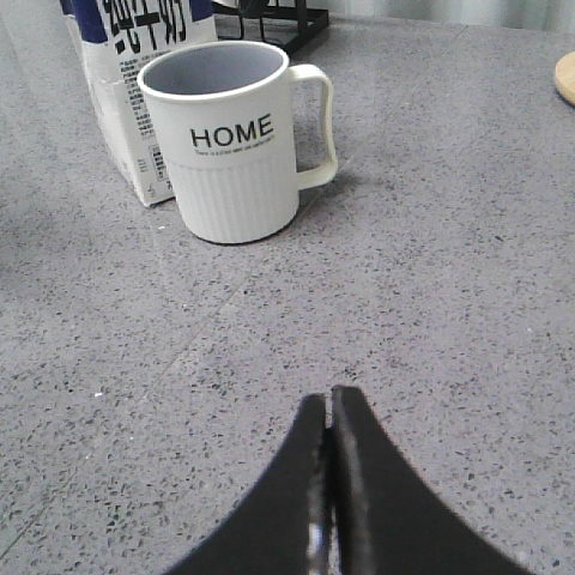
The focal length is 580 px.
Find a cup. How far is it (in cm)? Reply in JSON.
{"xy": [218, 96], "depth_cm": 28.1}
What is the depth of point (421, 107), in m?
0.487
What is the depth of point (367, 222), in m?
0.365
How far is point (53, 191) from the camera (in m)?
0.423
